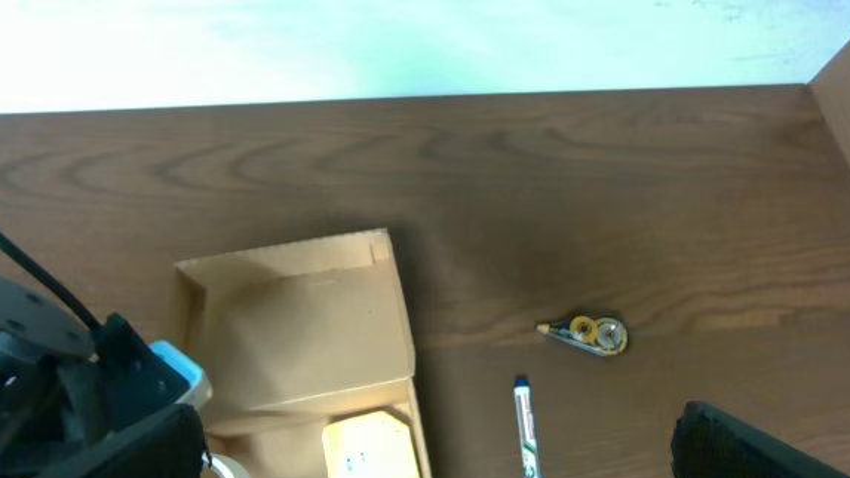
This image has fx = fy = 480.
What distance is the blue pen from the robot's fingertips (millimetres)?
The blue pen is 403 mm away.
